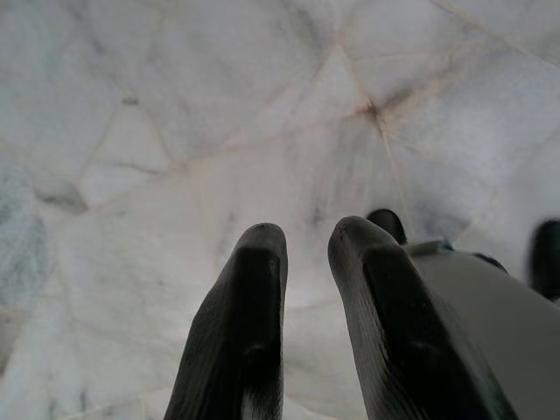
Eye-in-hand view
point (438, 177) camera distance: 63.4 centimeters
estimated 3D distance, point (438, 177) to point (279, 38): 39.1 centimeters
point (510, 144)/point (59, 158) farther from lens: point (59, 158)
